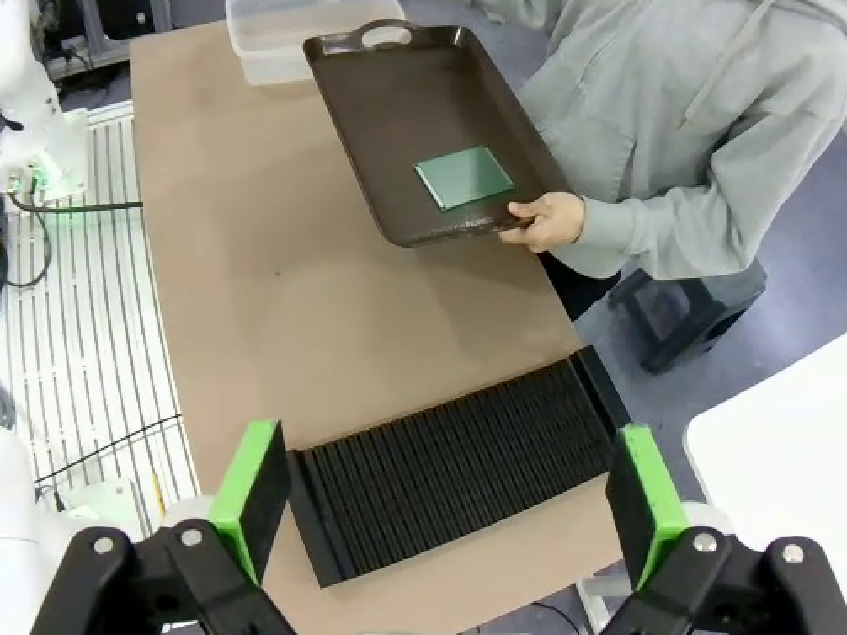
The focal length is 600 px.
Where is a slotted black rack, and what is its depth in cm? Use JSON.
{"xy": [384, 492], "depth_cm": 73.9}
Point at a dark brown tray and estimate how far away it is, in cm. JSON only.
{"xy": [415, 100], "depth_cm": 85.6}
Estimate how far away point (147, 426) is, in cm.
86.0
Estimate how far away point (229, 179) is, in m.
0.956
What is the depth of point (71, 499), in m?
0.764
